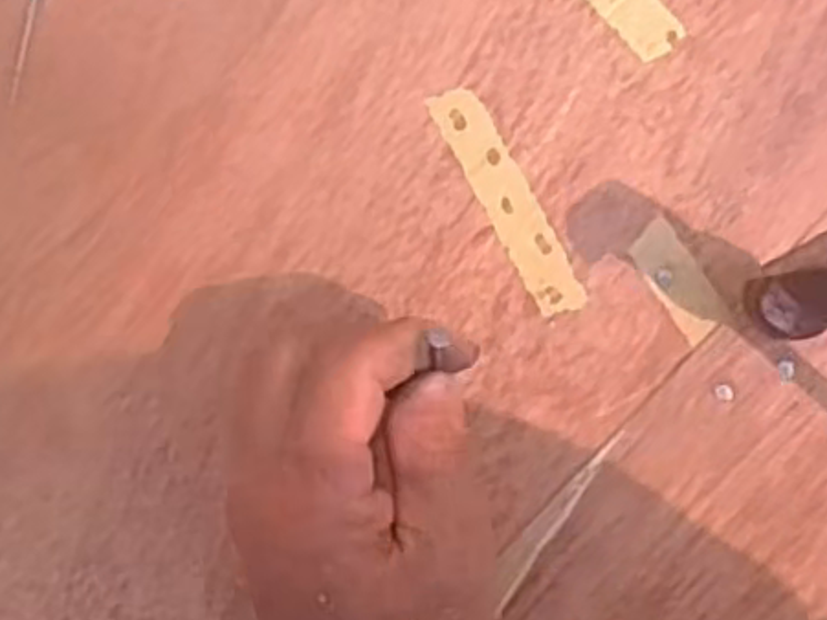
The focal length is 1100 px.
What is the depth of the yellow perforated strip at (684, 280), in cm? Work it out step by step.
Endpoints: (642, 230), (712, 332)
True span ≈ 3.9 cm
Span in pixels = sqrt((712 - 642)^2 + (332 - 230)^2) = 124 px
Depth = focal length * true span / span in pixels = 1100 * 3.9 / 124 = 34.6 cm
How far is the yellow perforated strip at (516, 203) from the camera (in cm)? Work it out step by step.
Endpoints: (447, 91), (568, 311)
True span ≈ 8.2 cm
Span in pixels = sqrt((568 - 447)^2 + (311 - 91)^2) = 251 px
Depth = focal length * true span / span in pixels = 1100 * 8.2 / 251 = 35.9 cm
